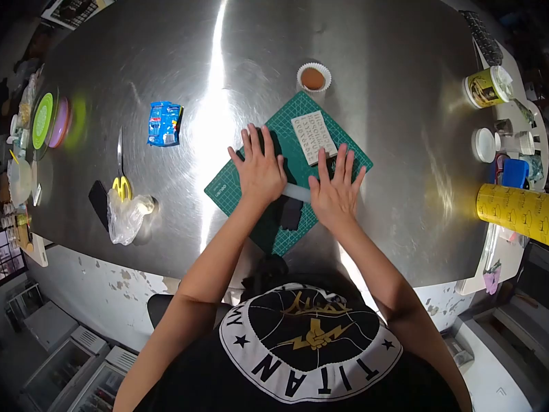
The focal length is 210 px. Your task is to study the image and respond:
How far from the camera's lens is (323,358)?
17.0cm

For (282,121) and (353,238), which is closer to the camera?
(353,238)

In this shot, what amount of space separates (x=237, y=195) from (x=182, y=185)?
0.133 meters

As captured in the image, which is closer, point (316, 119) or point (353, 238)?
point (353, 238)

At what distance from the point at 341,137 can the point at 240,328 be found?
0.387 meters

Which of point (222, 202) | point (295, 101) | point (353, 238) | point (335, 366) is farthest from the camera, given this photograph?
point (222, 202)

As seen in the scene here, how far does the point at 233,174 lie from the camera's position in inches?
17.06

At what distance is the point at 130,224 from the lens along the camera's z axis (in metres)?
0.398

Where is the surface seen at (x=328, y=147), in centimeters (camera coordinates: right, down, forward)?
(10.6, -11.5, 39.2)

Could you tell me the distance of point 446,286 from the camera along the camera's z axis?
130.8 cm

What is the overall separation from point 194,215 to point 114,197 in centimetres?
20.5

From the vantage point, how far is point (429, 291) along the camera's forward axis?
50.47 inches

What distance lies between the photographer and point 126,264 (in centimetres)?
47.5

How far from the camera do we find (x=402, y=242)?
0.434m

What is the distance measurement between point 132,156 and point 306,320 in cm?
53.2

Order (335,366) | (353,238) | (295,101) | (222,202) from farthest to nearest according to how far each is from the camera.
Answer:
(222,202) > (295,101) > (353,238) > (335,366)

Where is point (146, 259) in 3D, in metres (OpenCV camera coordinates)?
(-0.347, 0.142, 0.477)

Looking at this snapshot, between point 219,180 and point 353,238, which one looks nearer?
point 353,238

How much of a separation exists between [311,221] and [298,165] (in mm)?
120

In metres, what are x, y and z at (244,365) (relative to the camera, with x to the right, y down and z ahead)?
(-0.028, 0.145, 0.150)

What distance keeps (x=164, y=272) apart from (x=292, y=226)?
357mm

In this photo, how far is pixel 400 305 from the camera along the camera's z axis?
27.4cm

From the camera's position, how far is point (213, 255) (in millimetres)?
314
